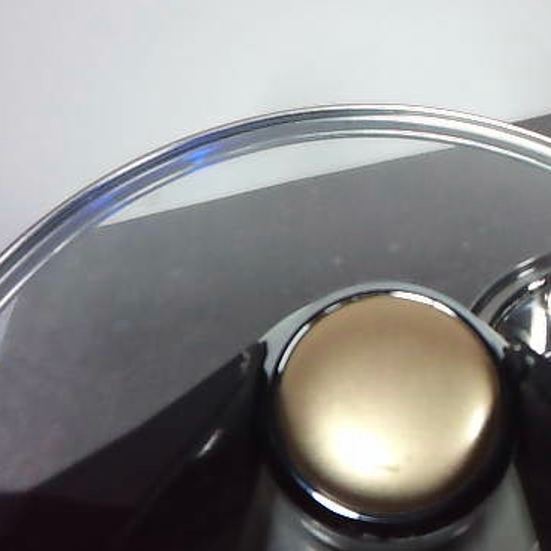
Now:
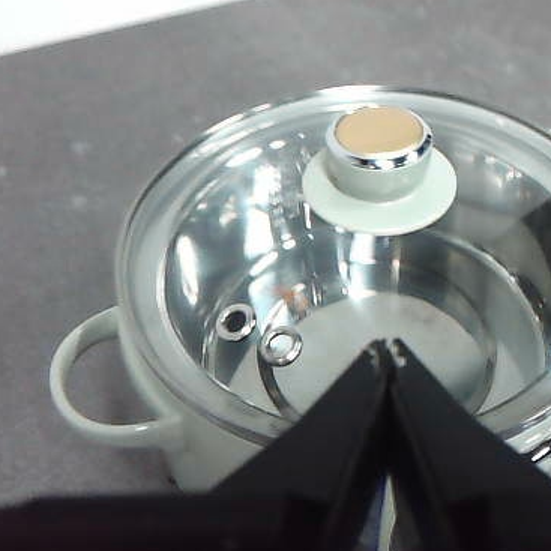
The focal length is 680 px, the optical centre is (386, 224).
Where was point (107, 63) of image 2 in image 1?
[414, 176]
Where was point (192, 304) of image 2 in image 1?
hidden
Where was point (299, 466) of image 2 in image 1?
on the gripper
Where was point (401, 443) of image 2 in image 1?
on the gripper
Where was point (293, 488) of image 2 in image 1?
on the gripper
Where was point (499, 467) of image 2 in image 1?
on the gripper
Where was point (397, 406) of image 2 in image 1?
on the gripper
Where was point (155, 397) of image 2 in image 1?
hidden
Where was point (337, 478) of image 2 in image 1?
on the gripper
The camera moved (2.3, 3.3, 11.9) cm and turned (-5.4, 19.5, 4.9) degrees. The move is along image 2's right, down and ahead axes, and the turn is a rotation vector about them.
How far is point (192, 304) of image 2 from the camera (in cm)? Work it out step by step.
In image 1: hidden, so can't triangulate
Depth by eye ≈ 32.8 cm
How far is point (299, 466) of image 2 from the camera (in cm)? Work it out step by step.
In image 1: it moves with the camera, so can't triangulate
Depth by eye ≈ 8.4 cm
